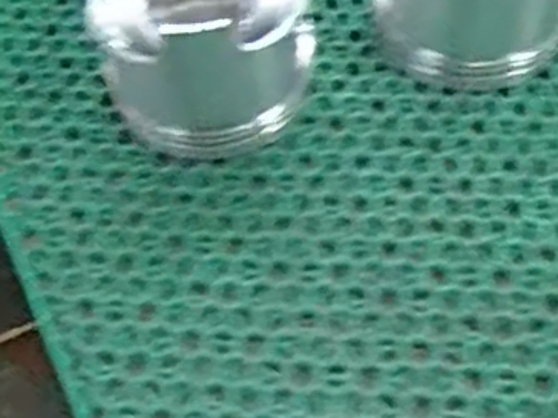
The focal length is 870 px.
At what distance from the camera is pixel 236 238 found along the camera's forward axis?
0.35 meters

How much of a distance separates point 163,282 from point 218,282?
22mm

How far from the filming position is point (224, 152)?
36.6 cm

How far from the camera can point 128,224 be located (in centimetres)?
35.4

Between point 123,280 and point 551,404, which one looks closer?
point 551,404

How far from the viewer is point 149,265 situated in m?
0.34

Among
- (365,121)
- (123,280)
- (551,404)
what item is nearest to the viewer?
(551,404)

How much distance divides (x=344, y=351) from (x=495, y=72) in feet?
0.48

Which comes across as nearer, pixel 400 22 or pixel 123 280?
pixel 123 280

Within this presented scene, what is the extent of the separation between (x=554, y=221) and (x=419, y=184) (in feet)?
0.18

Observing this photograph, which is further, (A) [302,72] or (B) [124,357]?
(A) [302,72]

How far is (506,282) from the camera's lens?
32.7 cm

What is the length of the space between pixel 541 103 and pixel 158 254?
17.5 cm

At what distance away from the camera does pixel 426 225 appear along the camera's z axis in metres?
0.34

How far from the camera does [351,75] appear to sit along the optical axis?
1.272 feet

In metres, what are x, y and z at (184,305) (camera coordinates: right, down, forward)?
(-0.036, 0.037, 0.333)

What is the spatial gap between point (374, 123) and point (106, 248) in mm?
125

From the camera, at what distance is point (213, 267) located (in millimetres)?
342

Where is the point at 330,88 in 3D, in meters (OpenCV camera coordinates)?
(0.023, -0.054, 0.384)

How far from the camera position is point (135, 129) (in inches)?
15.01

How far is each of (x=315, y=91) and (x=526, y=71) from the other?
9.3cm

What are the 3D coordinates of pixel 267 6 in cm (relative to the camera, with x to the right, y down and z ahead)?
(-0.5, -8.1, 34.4)

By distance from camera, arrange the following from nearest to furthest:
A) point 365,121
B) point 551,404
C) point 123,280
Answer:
1. point 551,404
2. point 123,280
3. point 365,121
